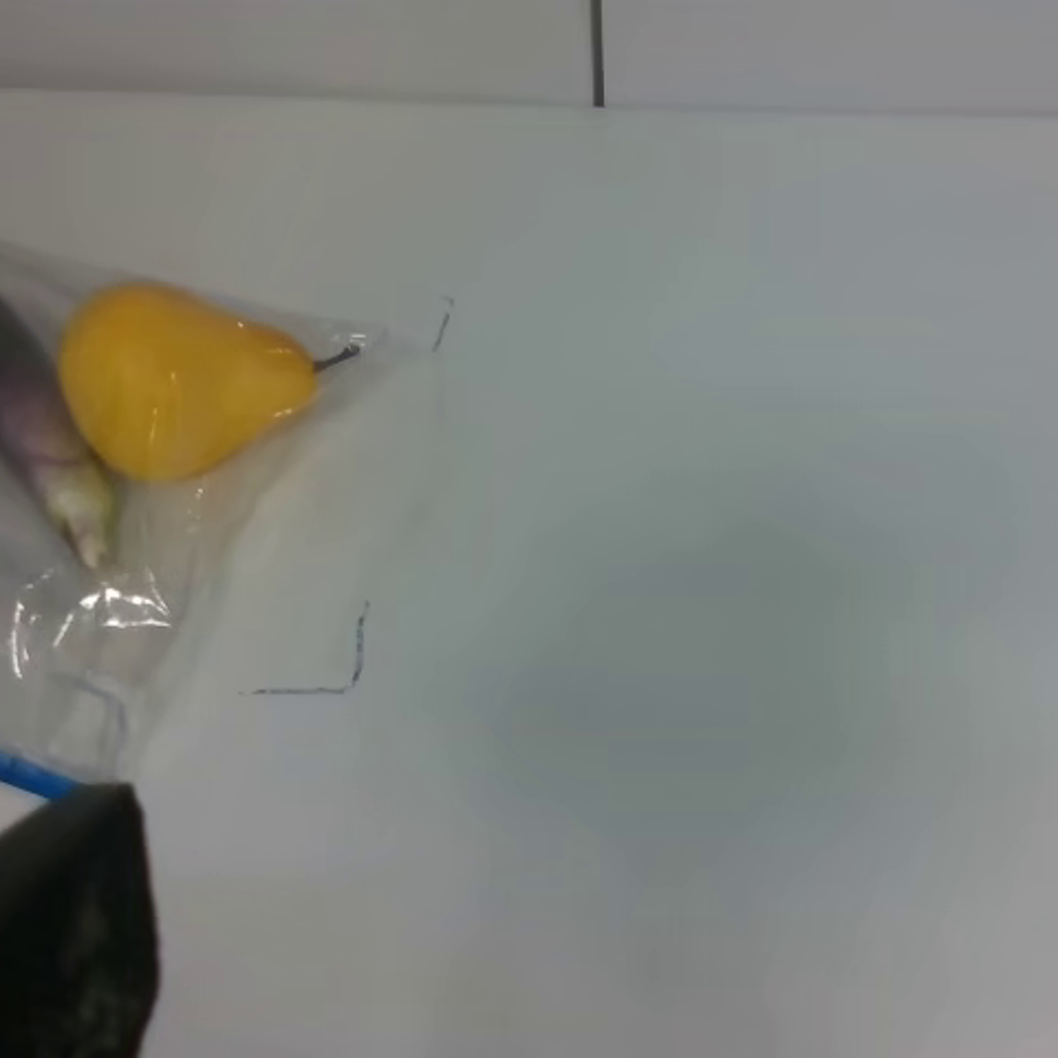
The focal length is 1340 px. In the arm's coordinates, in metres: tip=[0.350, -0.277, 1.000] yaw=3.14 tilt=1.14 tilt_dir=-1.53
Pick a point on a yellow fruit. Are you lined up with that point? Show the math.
Yellow fruit: at (170, 380)
Where the gripper would land, going straight down: below the picture
Gap right in the picture ≈ -0.180 m
Gap up in the picture ≈ 0.332 m
Picture right, in the arm's axes = (cos(yaw), sin(yaw)) = (cos(3.14), sin(3.14)) = (-1.000, 0.002)
Picture up, in the arm's axes = (-sin(yaw), cos(yaw)) = (-0.002, -1.000)
Move = gap right × picture right + gap up × picture up = -0.180 × (-1.000, 0.002) + 0.332 × (-0.002, -1.000) = (0.179, -0.332) m
Target = tip + move = (0.350, -0.277) + (0.179, -0.332) = (0.529, -0.609) m
Distance to move = √(0.179² + (-0.332)²) = 0.377 m
Lined up (within 0.02 m)? 0.377 ≥ 0.02, so no
